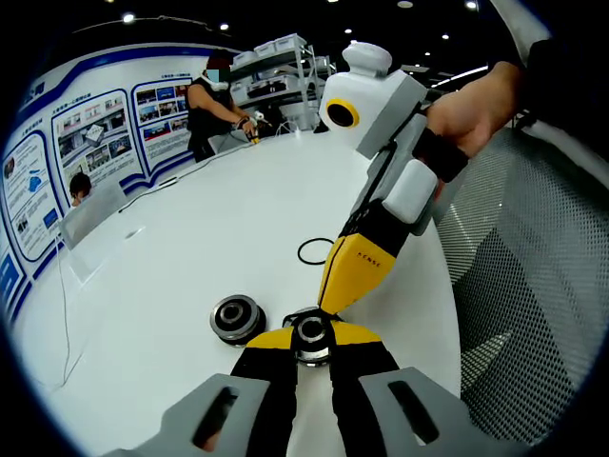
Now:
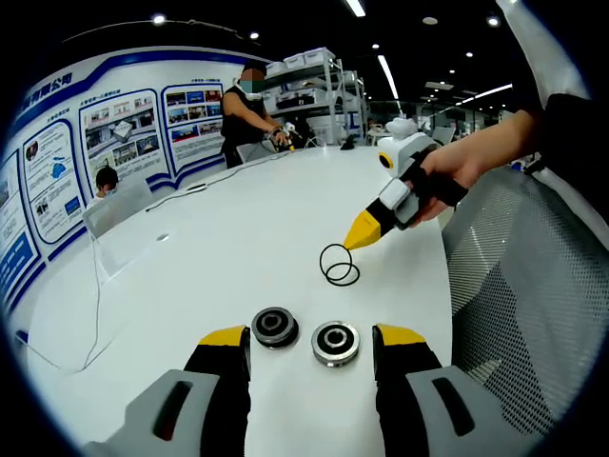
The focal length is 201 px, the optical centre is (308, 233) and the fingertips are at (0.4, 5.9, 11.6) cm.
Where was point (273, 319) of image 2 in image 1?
[234, 309]
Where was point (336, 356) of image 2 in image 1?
[315, 353]
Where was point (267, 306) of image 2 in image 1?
[231, 294]
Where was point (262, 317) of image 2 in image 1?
[221, 308]
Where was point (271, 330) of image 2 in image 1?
[232, 324]
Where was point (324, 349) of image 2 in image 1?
[301, 345]
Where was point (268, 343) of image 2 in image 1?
[231, 340]
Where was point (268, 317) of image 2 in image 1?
[228, 307]
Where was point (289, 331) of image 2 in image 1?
[253, 324]
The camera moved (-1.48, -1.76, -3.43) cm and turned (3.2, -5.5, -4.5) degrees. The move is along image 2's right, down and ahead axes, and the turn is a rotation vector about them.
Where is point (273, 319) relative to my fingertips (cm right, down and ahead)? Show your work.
Same point in image 1: (234, 309)
Lens distortion: too large to triangulate
Depth ≈ 17.8 cm
Right of the camera ≈ -3.3 cm
Down from the camera ≈ 8.2 cm
From the fingertips = (right, down, depth) - fingertips = (-3.3, 8.2, 17.8) - (0.4, 5.9, 11.6) = (-3.7, 2.3, 6.2) cm
Would closing now pinch that exact spot? no
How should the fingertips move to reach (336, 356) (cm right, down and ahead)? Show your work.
Same point in image 1: (315, 353)
Lens distortion: too large to triangulate
Depth ≈ 13.8 cm
Right of the camera ≈ 2.2 cm
Down from the camera ≈ 9.9 cm
From the fingertips = (right, down, depth) - fingertips = (2.2, 9.9, 13.8) - (0.4, 5.9, 11.6) = (1.8, 4.0, 2.2) cm
Would closing now pinch that exact spot? no
